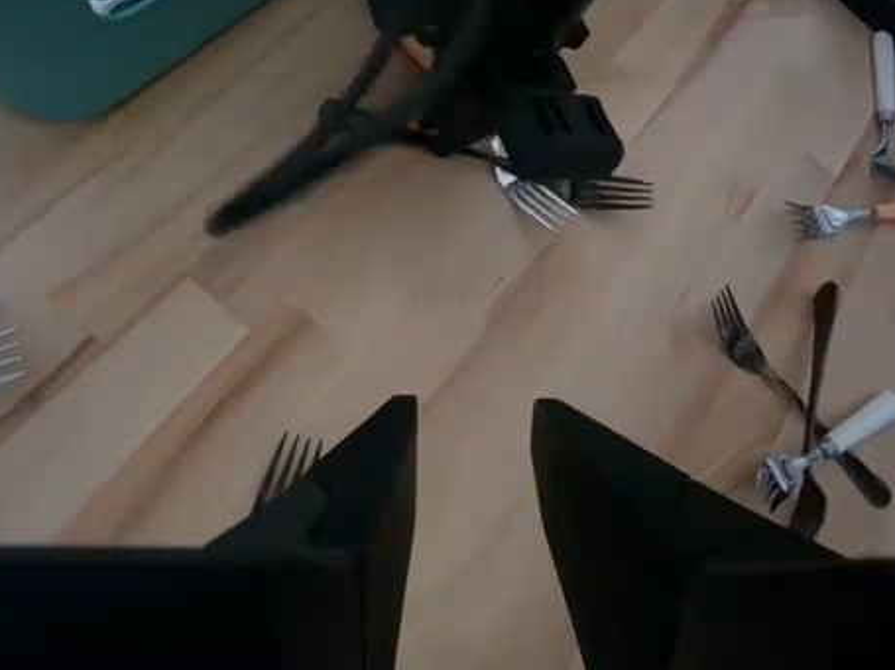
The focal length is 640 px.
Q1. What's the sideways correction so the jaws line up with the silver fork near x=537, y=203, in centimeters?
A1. Right by 5.7 centimeters

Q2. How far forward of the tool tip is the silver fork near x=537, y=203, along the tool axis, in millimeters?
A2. 299 millimeters

